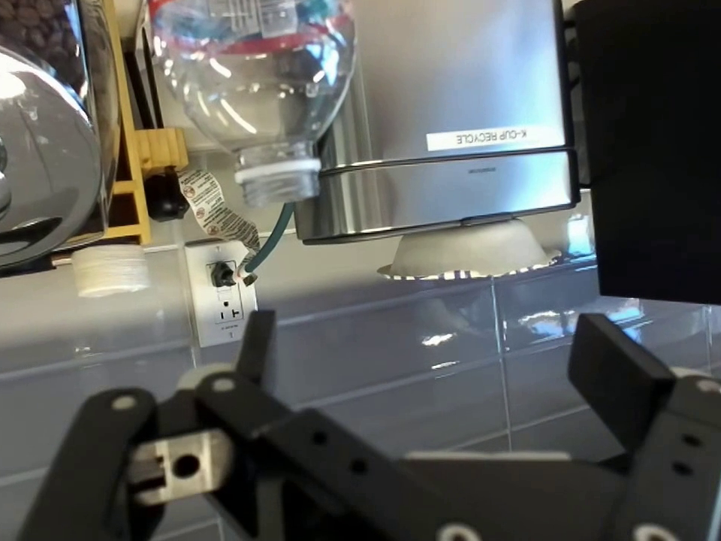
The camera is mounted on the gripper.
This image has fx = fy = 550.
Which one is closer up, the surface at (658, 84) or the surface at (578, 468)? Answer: The surface at (578, 468) is closest.
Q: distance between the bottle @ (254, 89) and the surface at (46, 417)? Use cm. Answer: Approximately 50.9 centimeters.
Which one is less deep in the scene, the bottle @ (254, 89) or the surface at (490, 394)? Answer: The bottle @ (254, 89), I think.
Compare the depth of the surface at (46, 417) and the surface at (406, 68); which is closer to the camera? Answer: The surface at (406, 68) is nearer.
